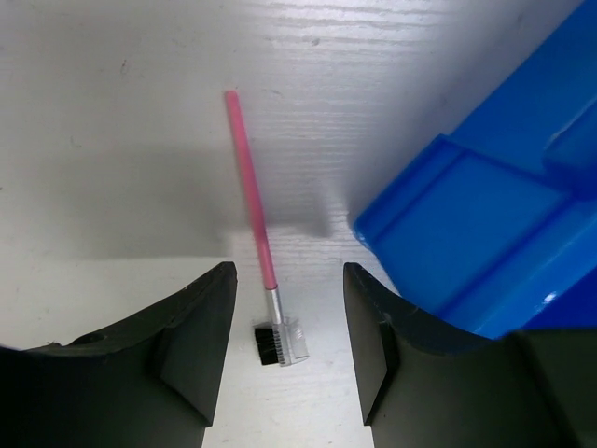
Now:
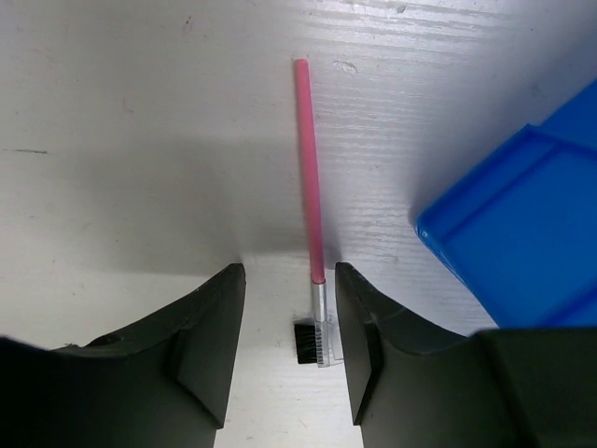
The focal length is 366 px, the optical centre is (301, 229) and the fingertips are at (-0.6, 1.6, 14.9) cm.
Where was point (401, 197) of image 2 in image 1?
[339, 205]
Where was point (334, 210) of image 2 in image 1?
[278, 221]
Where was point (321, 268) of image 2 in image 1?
[272, 274]
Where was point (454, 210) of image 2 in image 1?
[383, 213]
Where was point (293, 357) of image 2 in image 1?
[256, 360]
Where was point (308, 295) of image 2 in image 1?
[263, 300]
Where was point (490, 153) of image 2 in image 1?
[412, 161]
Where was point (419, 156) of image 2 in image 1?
[350, 167]
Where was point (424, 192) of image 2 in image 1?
[359, 199]
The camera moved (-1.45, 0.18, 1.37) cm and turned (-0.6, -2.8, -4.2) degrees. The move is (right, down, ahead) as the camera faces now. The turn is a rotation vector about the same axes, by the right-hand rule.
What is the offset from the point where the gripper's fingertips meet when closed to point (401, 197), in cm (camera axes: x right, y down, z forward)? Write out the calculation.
Match in image 1: (339, 205)
Lens distortion: small
With the camera's turn undone = (339, 205) rotated by (0.6, 2.8, 4.2) degrees = (359, 205)
Shift in x = 359 − 401 = -42 px
Pixels from centre = 359 − 301 = 58 px
Depth = (focal length × move right − pixels from centre × move ahead) ÷ shift = (366 × (-1.45) − 58 × 1.37) ÷ (-42) = (-530.7 − 79.46) ÷ (-42) = -610.16 ÷ (-42) = 14.5 cm
Right of the camera = (x − centre x) × depth ÷ focal length = (401 − 301) × 14.5 ÷ 366 = 4.0 cm
Down from the camera = (y − centre y) × depth ÷ focal length = (197 − 229) × 14.5 ÷ 366 = -1.3 cm
From the fingertips = (right, down, depth) − fingertips = (4.0, -1.3, 14.5) − (-0.6, 1.6, 14.9) = (4.6, -2.9, -0.4) cm
Between the fingers? no
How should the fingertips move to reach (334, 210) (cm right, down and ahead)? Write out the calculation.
Match in image 1: (278, 221)
Lens distortion: small
With the camera's turn undone = (278, 221) rotated by (0.6, 2.8, 4.2) degrees = (297, 216)
Shift in x = 297 − 334 = -37 px
Pixels from centre = 297 − 301 = -4 px
Depth = (focal length × move right − pixels from centre × move ahead) ÷ shift = (366 × (-1.45) − (-4) × 1.37) ÷ (-37) = (-530.7 − (-5.48)) ÷ (-37) = -525.22 ÷ (-37) = 14.2 cm
Right of the camera = (x − centre x) × depth ÷ focal length = (334 − 301) × 14.2 ÷ 366 = 1.3 cm
Down from the camera = (y − centre y) × depth ÷ focal length = (210 − 229) × 14.2 ÷ 366 = -0.7 cm
From the fingertips = (right, down, depth) − fingertips = (1.3, -0.7, 14.2) − (-0.6, 1.6, 14.9) = (1.9, -2.3, -0.7) cm
Between the fingers? no
